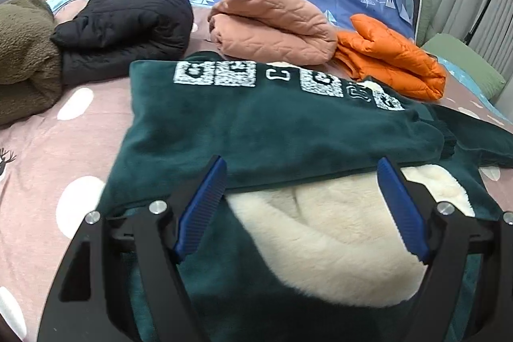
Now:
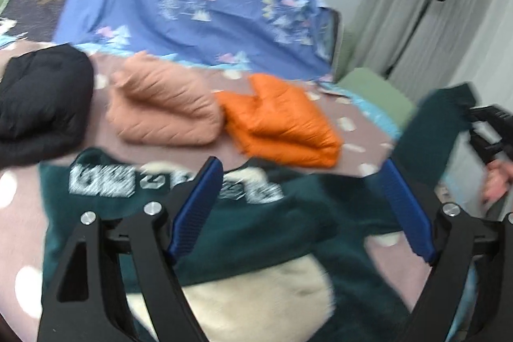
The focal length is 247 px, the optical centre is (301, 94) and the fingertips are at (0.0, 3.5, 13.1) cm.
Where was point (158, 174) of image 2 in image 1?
[285, 69]
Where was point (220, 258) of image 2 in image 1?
[360, 146]
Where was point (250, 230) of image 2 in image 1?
[386, 127]
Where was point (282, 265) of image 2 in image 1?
[418, 166]
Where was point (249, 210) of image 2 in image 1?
[379, 112]
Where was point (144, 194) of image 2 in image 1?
[269, 84]
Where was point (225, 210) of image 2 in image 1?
[356, 108]
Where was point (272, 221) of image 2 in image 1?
[402, 124]
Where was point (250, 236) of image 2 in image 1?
[387, 132]
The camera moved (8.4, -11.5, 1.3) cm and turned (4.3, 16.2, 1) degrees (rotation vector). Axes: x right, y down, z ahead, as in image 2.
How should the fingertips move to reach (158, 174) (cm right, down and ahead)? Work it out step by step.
In image 1: (285, 69)
Lens distortion: too large to triangulate
Estimated depth: about 27.8 cm
Right of the camera: about -19.1 cm
Down from the camera: about 10.7 cm
From the fingertips = (right, down, depth) - fingertips = (-19.1, 10.7, 27.8) - (0.0, 3.5, 13.1) = (-19.1, 7.2, 14.7) cm
Between the fingers? no
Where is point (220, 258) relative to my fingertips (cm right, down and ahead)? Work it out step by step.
In image 1: (360, 146)
Lens distortion: too large to triangulate
Estimated depth: about 21.8 cm
Right of the camera: about -9.0 cm
Down from the camera: about 18.2 cm
From the fingertips = (right, down, depth) - fingertips = (-9.0, 18.2, 21.8) - (0.0, 3.5, 13.1) = (-9.0, 14.7, 8.7) cm
Between the fingers? no
